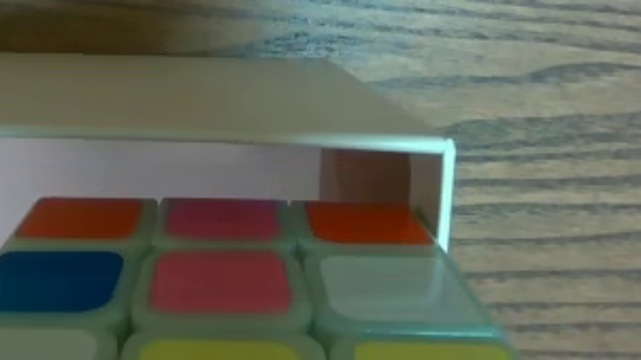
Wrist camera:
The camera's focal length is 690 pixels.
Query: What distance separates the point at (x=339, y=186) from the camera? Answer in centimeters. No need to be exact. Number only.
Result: 17
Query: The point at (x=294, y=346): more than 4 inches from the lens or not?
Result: no
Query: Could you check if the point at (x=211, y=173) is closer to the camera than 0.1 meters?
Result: no
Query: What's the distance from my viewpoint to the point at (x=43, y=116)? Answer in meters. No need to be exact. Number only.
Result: 0.10
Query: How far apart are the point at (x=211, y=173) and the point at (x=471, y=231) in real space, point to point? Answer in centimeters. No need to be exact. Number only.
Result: 7
